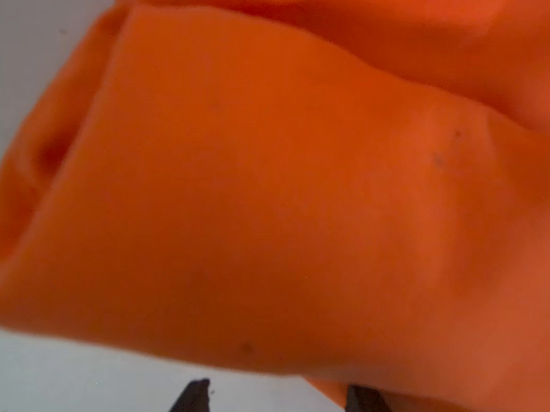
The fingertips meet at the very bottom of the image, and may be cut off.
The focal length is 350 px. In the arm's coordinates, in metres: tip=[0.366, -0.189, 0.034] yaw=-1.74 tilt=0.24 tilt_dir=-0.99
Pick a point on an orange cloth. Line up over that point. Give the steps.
Orange cloth: pixel (530, 96)
Going straight down, the gripper lands at: (271, 334)
Gap right in the picture ≈ 0.066 m
Gap up in the picture ≈ 0.072 m
Picture right, in the arm's axes = (cos(yaw), sin(yaw)) = (cos(-1.74), sin(-1.74)) = (-0.168, -0.986)
Picture up, in the arm's axes = (-sin(yaw), cos(yaw)) = (0.986, -0.168)
Move = gap right × picture right + gap up × picture up = 0.066 × (-0.168, -0.986) + 0.072 × (0.986, -0.168) = (0.060, -0.077) m
Target = tip + move = (0.366, -0.189) + (0.060, -0.077) = (0.426, -0.266) m
Length of the move = √(0.060² + (-0.077)²) = 0.098 m
Already lined up (within 0.02 m)? 0.098 ≥ 0.02, so no
